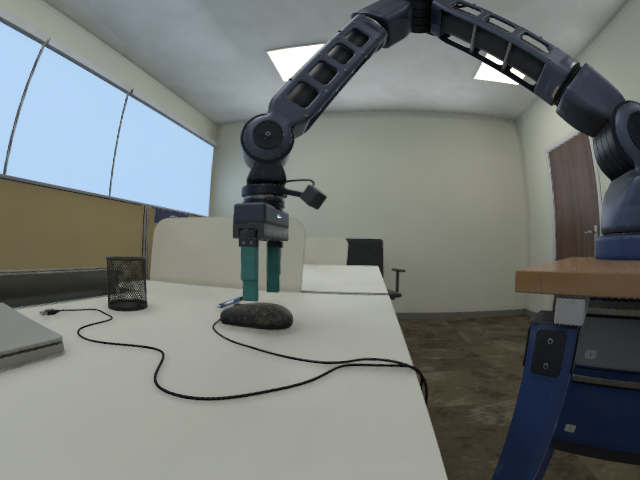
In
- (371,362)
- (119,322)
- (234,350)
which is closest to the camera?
(371,362)

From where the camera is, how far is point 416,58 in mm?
2307

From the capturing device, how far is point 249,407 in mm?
183

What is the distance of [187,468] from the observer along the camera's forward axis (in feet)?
0.35

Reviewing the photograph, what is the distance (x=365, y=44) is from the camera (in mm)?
439

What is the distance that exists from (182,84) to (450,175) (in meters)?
3.43

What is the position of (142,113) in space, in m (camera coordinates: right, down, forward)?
(-1.845, -1.315, 2.410)

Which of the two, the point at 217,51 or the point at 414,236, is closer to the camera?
the point at 217,51

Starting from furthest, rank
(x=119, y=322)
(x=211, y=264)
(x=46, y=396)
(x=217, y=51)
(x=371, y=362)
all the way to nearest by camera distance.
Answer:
(x=217, y=51) > (x=211, y=264) > (x=119, y=322) > (x=371, y=362) > (x=46, y=396)

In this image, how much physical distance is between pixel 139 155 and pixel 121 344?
9.495 ft

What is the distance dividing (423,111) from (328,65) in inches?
141.25

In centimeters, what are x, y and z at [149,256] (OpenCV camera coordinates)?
(-61.0, 5.9, 91.0)

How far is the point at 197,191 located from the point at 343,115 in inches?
86.87

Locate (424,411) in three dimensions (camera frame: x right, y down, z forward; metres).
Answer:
(0.075, 0.124, 0.174)

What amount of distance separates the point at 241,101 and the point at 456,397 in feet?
12.22

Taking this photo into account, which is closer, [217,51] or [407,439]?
[407,439]

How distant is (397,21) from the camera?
45.0 centimetres

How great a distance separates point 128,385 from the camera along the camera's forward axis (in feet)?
0.60

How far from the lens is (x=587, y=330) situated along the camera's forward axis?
32.7 cm

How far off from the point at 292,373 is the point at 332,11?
2440 millimetres

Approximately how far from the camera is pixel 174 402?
173 millimetres

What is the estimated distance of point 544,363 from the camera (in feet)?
0.61

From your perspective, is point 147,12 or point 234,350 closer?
point 234,350
